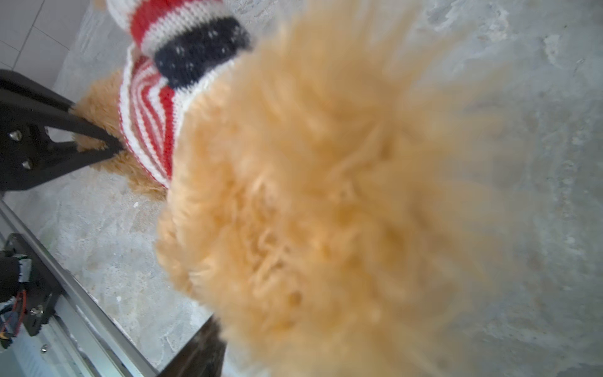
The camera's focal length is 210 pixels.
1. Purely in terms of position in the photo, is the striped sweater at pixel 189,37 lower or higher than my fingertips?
Higher
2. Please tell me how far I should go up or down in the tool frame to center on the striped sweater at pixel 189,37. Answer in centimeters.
10.8 cm up
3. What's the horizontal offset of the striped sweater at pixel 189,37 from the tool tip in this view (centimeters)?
4.5 cm to the left
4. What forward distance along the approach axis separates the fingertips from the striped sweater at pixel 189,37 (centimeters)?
Roughly 6.0 cm
